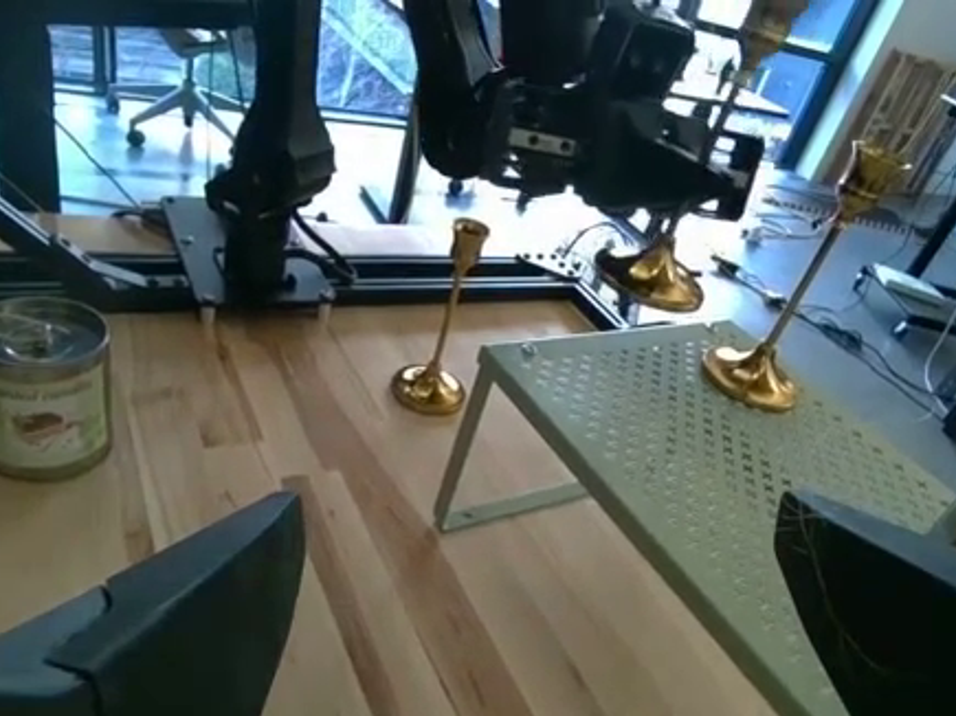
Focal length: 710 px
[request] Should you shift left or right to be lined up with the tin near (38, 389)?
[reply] Left.
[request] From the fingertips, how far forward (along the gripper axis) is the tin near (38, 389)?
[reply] 0.29 m.
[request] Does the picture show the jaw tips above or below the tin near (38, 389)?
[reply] Below.
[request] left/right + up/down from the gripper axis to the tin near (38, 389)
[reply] Left 0.27 m; down 0.09 m.
